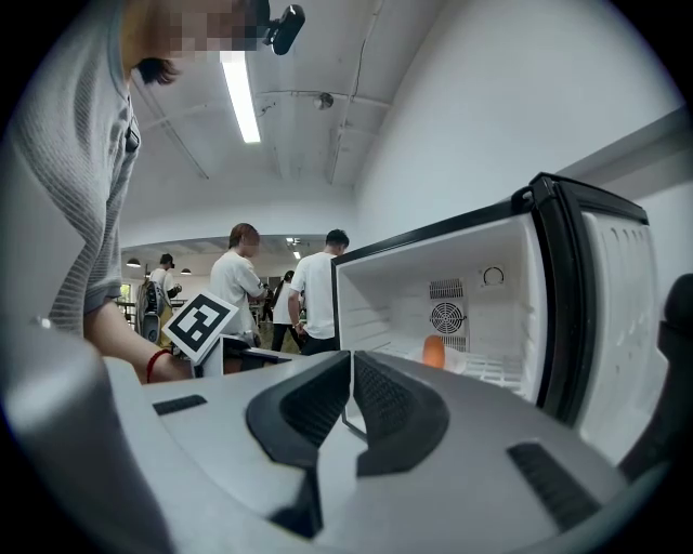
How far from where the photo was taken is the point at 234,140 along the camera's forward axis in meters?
1.634

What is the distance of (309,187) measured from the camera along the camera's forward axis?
8.516 feet

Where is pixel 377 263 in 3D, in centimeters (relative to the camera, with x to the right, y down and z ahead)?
(5.9, -2.1, 34.3)

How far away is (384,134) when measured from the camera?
1504 mm

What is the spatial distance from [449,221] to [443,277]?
0.235 m

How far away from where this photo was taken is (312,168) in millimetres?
2456

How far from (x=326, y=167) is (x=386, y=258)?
2.830m

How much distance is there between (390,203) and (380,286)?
136.2 cm

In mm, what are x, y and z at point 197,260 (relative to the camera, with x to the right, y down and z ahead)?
(-4319, -371, 3659)

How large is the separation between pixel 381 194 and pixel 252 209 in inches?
81.03

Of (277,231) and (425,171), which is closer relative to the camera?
(425,171)

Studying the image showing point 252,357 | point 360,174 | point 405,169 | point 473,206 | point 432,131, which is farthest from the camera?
point 360,174

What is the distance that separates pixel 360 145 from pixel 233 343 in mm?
2527

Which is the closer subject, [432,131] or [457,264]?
[457,264]

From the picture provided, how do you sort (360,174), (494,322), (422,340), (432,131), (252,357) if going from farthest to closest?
(360,174)
(432,131)
(422,340)
(494,322)
(252,357)

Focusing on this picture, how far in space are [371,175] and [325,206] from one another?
0.985m

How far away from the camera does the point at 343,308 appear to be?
1.289ft

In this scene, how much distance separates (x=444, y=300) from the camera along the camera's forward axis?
390 millimetres

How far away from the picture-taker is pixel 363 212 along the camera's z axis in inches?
93.28

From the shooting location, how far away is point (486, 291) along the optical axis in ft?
1.021

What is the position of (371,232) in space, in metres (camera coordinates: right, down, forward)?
(0.293, -0.537, 2.078)

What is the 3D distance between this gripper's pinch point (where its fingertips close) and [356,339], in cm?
32.3

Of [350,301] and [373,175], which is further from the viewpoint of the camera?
[373,175]

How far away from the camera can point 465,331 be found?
0.339 meters

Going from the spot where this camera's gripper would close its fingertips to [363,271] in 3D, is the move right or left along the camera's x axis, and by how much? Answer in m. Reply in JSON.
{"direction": "right", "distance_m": 0.041}

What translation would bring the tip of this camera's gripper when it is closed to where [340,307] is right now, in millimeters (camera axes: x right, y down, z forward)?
(-14, 31, 282)

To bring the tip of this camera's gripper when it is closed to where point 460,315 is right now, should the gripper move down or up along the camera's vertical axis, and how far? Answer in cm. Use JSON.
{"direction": "down", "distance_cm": 5.1}
